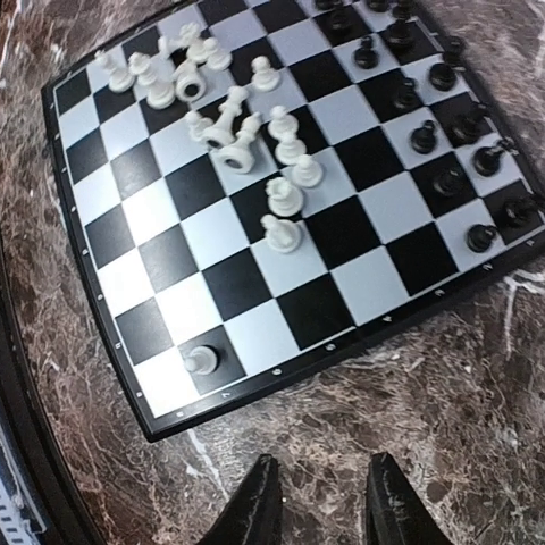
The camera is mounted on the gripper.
Can you see if the board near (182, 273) is left of the fingertips? Yes or no?
Answer:
Yes.
From fingertips to the white chessman near (235, 156), what's the distance, in millimeters? Just the number.
Answer:
159
What lateral correction lines the TCP up with the white pawn near (266, 78), in millimeters? Just the number. Count right as positive.
Answer:
-34
How far above or below the gripper's pointing line is the white pawn near (266, 78) in the wrist camera image, in millimeters? Just the number. Positive means up.
Answer:
+101
